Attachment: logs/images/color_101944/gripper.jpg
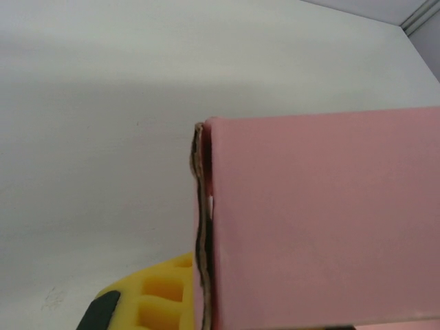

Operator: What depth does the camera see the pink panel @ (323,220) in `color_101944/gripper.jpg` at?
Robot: 2.5 in from the camera.
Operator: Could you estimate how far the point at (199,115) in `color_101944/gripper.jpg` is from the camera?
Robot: Around 10.7 in.
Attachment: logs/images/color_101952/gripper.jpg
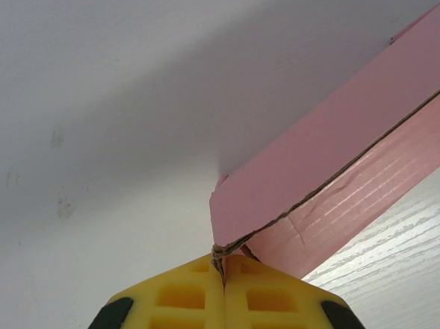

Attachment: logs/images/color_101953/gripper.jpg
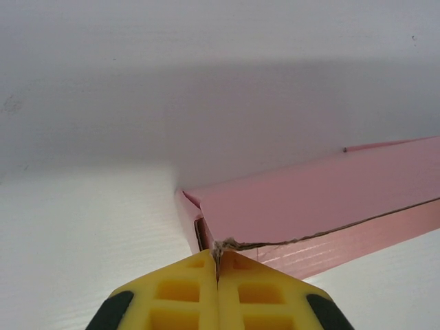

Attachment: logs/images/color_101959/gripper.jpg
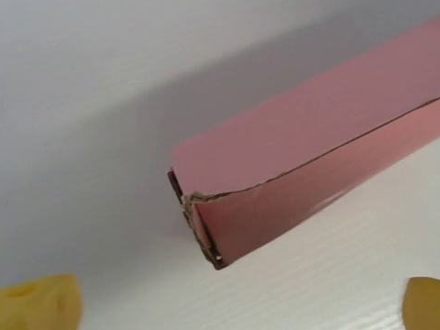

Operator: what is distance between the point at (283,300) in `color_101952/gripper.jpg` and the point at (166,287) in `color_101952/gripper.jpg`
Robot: Around 1.1 in.
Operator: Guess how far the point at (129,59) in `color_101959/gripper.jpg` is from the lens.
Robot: The depth is 9.6 in.
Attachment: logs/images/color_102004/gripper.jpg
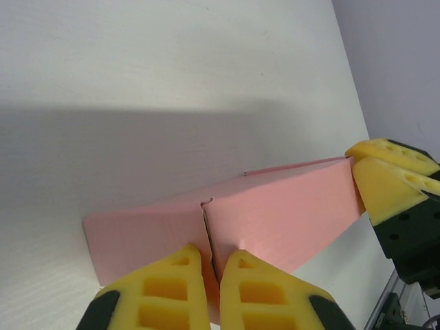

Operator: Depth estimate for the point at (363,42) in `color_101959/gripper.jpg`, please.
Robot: That's 9.8 in.
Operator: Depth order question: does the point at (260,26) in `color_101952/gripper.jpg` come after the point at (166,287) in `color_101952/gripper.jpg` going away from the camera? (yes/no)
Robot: Yes
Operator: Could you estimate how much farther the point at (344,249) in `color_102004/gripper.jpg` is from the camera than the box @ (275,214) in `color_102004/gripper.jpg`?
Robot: About 10.2 in.
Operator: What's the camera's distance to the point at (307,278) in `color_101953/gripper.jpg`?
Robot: 8.6 in.
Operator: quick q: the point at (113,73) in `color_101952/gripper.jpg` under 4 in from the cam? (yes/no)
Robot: No
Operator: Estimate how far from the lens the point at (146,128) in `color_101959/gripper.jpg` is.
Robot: Depth: 9.2 in.
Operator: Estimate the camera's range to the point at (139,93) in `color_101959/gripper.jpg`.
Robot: Somewhere near 9.4 in.
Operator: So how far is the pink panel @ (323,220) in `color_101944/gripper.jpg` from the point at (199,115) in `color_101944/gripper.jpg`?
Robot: Somewhere around 8.8 in.
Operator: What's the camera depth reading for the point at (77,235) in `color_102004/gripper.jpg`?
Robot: Depth: 5.7 in.
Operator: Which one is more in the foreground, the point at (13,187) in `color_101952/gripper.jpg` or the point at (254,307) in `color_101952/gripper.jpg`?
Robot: It looks like the point at (254,307) in `color_101952/gripper.jpg` is nearer.
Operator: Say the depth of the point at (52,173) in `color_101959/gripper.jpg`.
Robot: Its depth is about 9.0 in.
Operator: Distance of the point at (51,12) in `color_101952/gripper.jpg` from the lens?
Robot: It's roughly 8.5 in from the lens.
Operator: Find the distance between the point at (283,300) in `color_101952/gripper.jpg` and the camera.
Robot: Maybe 2.8 in.
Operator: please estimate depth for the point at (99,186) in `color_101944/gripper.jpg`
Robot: 8.0 in.
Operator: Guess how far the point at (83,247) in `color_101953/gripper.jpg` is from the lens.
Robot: About 7.3 in.
